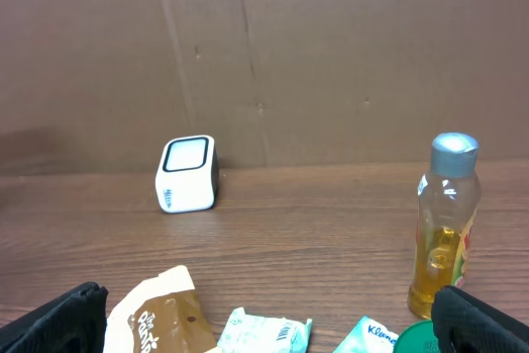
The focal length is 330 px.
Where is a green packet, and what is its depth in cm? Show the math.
Pixel: (260, 339)
Endpoints: (223, 333), (306, 347)
Size in pixels = √((306 - 223)² + (347 - 333)²) = 84 px
Physical size ≈ 7.2 cm
Distance = focal length × physical size / size in pixels = 330 × 7.2 / 84 = 28.3 cm
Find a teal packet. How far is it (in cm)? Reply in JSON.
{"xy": [365, 348], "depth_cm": 24.6}
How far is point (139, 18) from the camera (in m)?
0.58
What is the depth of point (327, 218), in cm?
46.1
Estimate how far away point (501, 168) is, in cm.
52.8
